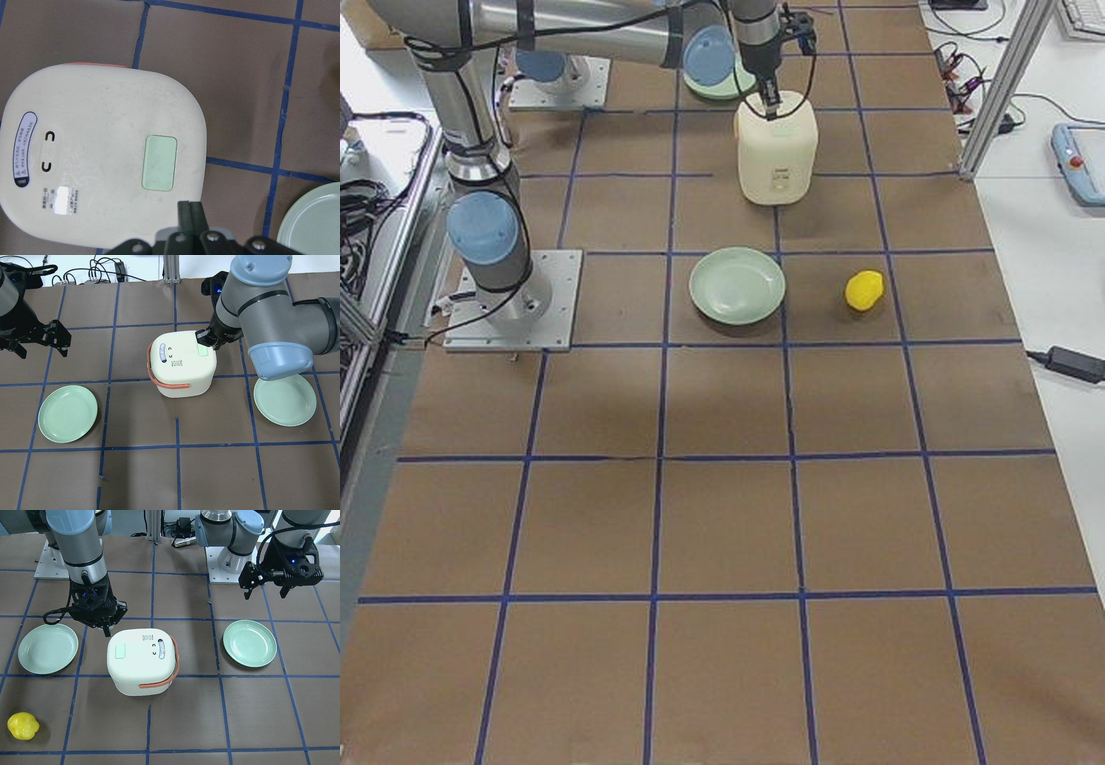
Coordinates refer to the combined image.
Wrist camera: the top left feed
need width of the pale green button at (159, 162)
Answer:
about 26 millimeters
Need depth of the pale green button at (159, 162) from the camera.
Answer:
about 203 millimeters
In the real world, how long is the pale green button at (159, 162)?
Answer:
about 44 millimeters
